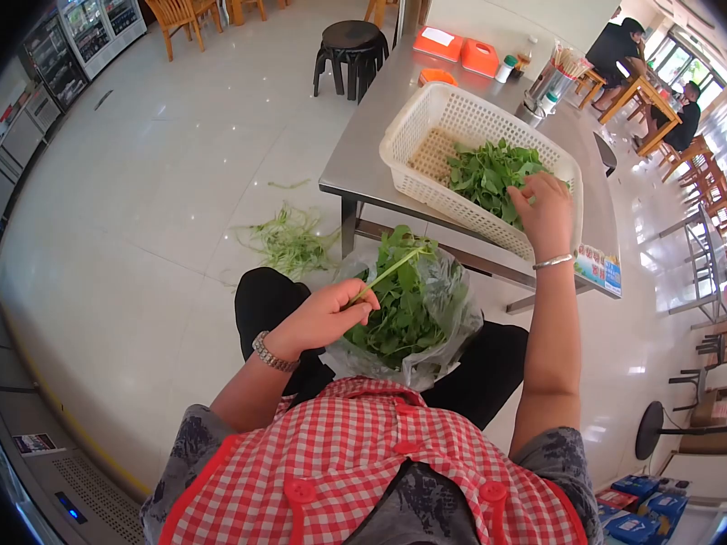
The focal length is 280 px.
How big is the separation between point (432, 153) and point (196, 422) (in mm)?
615

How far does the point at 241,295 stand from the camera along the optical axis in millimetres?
509

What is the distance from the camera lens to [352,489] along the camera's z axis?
0.168 metres

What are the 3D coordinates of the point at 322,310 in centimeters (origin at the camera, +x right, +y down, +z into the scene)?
(-5.0, 4.5, 33.0)

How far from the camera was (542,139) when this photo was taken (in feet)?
1.530

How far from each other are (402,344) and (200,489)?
522 millimetres

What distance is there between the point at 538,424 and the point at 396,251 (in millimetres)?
308

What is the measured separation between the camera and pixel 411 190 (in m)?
0.478

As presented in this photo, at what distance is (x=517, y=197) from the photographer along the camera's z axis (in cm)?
35.2

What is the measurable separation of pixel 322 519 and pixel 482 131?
0.690 m

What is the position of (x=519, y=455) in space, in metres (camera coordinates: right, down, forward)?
(0.172, 0.203, 0.225)

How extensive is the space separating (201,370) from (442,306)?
864mm

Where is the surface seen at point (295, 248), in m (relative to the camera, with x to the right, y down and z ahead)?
(-0.256, -0.091, 1.031)

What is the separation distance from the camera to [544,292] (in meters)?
0.313

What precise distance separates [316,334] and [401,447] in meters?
0.164

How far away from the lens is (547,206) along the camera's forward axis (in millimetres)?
305

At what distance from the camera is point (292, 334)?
12.61 inches

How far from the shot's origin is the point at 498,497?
0.155 meters
